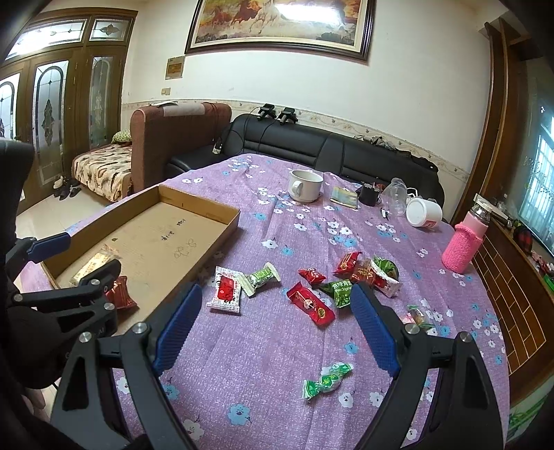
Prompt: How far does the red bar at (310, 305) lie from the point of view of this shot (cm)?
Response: ~25.1 cm

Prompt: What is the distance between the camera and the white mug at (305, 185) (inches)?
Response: ~19.7 in

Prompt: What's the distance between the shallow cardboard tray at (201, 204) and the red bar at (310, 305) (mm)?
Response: ~272 mm

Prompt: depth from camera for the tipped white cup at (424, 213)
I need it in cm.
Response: ~49.4 cm

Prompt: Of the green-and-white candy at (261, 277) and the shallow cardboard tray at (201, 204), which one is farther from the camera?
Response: the shallow cardboard tray

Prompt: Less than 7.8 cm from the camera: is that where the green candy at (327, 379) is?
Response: no

